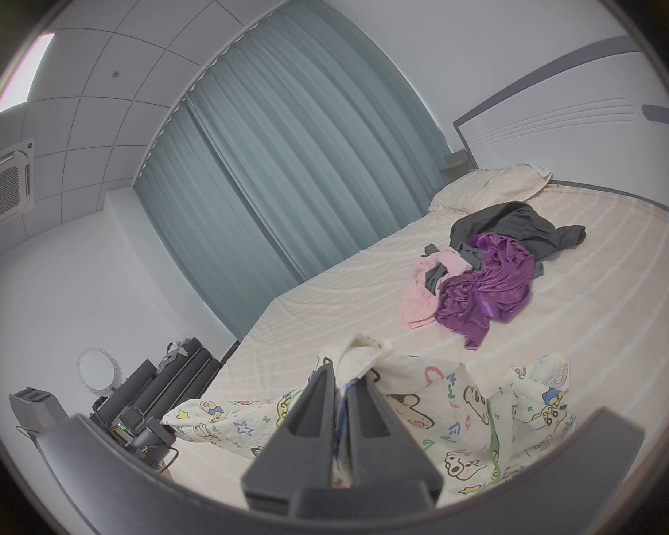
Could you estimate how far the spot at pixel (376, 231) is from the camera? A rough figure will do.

160cm from the camera.

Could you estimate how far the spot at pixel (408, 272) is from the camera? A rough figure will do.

72cm from the camera.

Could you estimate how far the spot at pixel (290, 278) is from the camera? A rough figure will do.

191cm from the camera.

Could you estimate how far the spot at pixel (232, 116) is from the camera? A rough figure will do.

136cm from the camera.

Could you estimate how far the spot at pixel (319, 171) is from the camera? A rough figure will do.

148cm from the camera.

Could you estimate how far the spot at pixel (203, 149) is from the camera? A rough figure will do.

152cm from the camera.

